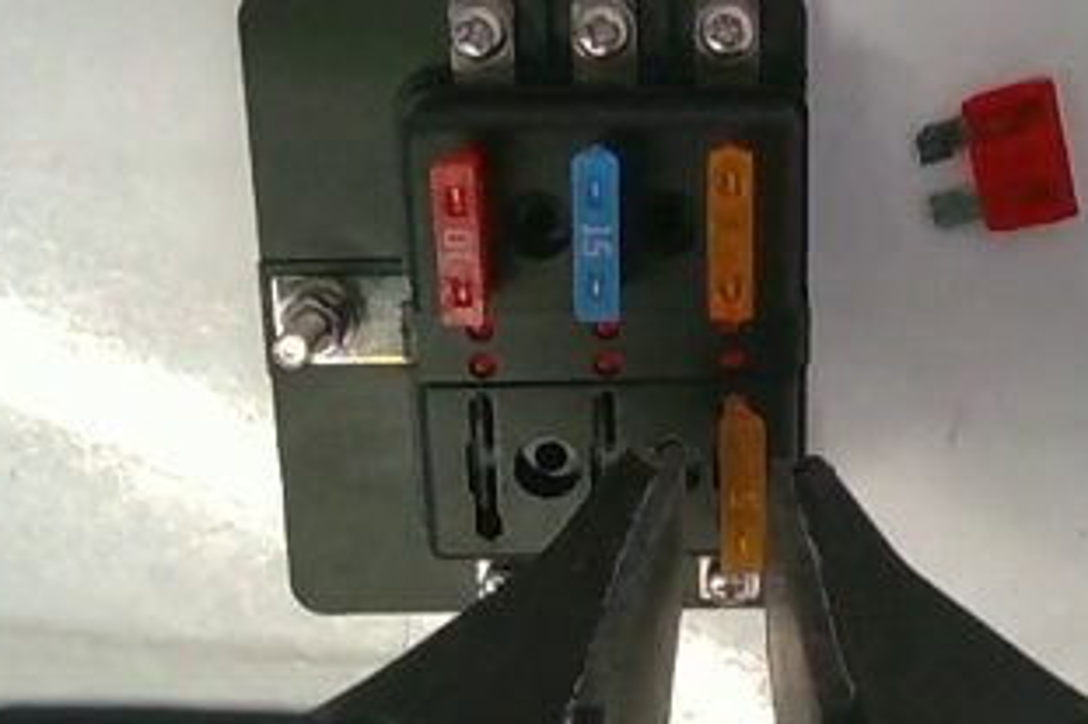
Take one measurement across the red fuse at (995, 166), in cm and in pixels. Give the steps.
Actual size ≈ 1.8 cm
Edge pixels: (982, 96), (1007, 230)
Size in pixels = √((1007 - 982)² + (230 - 96)²) = 136 px
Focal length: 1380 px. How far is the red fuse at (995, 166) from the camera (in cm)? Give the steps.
Distance = focal length · actual size / size in pixels = 1380 · 1.8 / 136 = 18.3 cm
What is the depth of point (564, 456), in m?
0.173
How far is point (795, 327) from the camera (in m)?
0.169
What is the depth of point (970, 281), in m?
0.186
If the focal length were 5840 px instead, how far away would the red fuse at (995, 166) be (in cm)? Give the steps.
Distance = focal length · actual size / size in pixels = 5840 · 1.8 / 136 = 77.3 cm
